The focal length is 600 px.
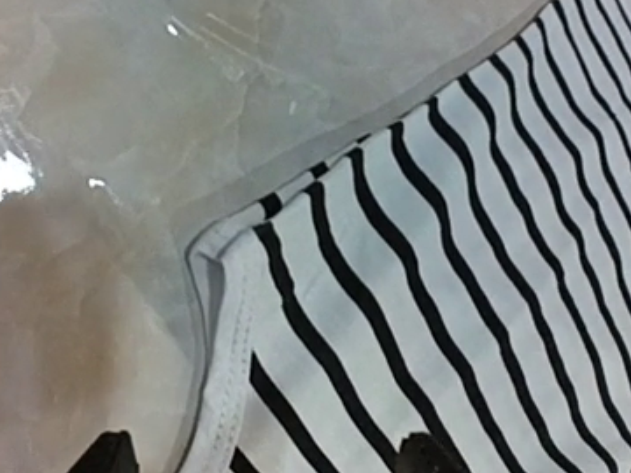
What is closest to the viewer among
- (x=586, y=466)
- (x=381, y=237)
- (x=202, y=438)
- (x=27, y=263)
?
(x=27, y=263)

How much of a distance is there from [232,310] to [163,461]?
0.05 meters

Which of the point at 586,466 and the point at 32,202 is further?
the point at 586,466

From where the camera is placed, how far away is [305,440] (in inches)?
6.67

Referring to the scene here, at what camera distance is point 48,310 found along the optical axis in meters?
0.14

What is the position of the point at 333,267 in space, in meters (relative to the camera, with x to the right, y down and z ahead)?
(0.005, 0.009, 0.173)

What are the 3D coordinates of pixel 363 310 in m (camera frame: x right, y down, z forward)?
(0.014, 0.022, 0.178)

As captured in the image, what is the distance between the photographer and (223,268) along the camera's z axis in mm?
158

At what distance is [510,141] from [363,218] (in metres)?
0.07

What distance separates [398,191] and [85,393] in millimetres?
109

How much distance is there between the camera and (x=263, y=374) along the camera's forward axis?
0.16 meters

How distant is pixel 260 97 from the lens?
0.16 meters

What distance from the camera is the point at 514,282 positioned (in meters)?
0.21

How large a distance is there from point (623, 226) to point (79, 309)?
0.22 meters

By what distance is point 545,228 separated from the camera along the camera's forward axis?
0.710ft

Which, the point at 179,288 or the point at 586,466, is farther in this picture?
the point at 586,466

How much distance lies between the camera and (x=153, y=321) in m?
0.15

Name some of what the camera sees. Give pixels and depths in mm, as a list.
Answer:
- striped garment [549,270]: 216 mm
